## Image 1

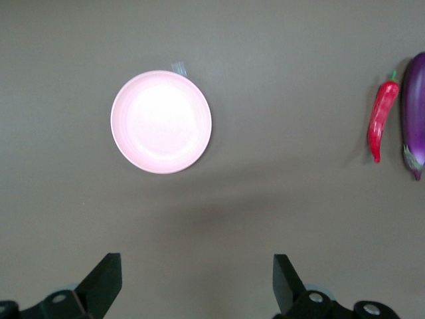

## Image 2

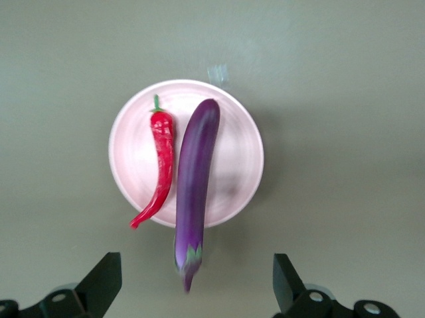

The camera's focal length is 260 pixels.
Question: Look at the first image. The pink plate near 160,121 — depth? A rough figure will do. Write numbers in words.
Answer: fifty-two centimetres

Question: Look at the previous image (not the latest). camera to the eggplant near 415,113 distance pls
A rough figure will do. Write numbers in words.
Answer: forty-nine centimetres

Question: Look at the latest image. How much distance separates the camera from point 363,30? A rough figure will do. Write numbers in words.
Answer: twenty-nine centimetres

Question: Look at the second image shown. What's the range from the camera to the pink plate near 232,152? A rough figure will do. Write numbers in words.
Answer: thirty-four centimetres

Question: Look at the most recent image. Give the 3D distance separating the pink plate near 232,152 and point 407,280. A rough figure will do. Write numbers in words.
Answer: thirty-three centimetres

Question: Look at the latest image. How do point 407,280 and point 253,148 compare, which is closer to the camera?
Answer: point 253,148

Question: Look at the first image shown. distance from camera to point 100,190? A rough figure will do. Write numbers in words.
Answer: fifty-five centimetres

